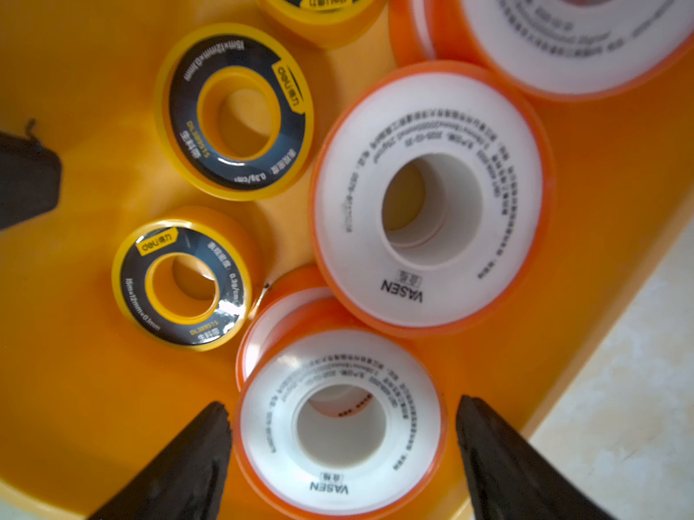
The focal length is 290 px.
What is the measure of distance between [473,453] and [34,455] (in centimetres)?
13.5

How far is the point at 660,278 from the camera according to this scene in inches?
6.12

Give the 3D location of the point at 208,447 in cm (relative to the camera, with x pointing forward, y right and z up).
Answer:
(8.2, -3.9, -4.9)

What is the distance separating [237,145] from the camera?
122mm

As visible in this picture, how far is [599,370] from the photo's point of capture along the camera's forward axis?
169 mm

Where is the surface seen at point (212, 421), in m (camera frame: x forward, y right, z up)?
(0.086, -0.039, -0.044)

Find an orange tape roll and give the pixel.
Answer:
(338, 433)

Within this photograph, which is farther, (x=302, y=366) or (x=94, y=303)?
(x=94, y=303)

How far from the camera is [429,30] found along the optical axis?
8.8cm

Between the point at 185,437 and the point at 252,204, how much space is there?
0.277 feet

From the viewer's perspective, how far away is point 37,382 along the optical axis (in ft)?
0.319

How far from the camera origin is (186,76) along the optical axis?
104mm

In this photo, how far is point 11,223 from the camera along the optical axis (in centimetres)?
7.3

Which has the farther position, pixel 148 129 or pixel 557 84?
pixel 148 129

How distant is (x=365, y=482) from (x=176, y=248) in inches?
4.24

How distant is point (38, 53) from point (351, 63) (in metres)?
0.098

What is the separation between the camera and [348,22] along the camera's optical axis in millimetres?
103

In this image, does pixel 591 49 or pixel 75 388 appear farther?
pixel 75 388
